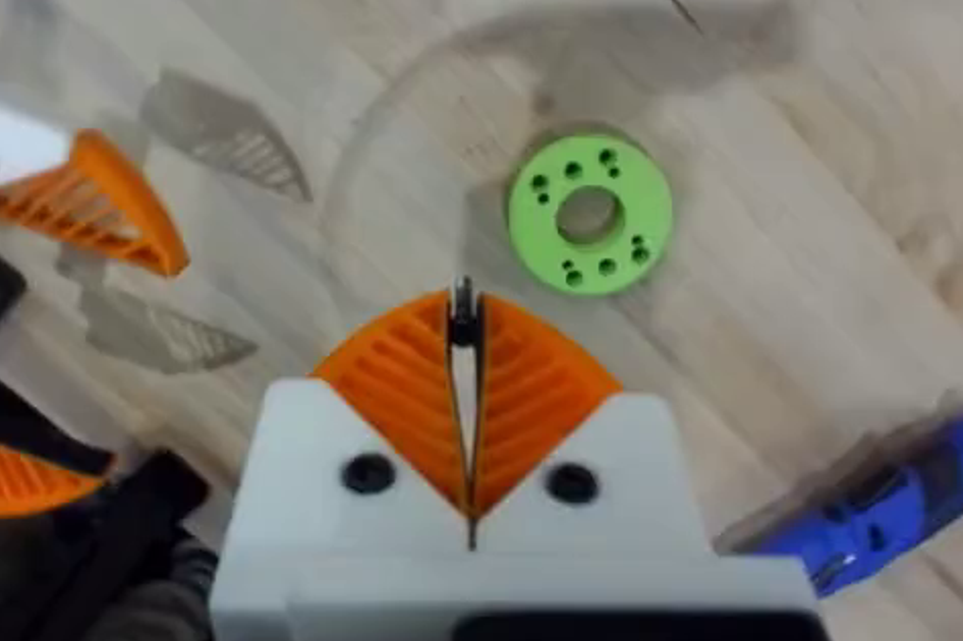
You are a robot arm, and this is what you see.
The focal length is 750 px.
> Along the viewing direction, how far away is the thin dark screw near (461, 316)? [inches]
7.5 inches or so.
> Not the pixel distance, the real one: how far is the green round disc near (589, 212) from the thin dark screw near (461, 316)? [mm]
Roughly 248 millimetres in a straight line.
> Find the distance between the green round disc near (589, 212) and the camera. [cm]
The depth is 42.1 centimetres.
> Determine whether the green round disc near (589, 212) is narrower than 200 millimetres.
Yep.
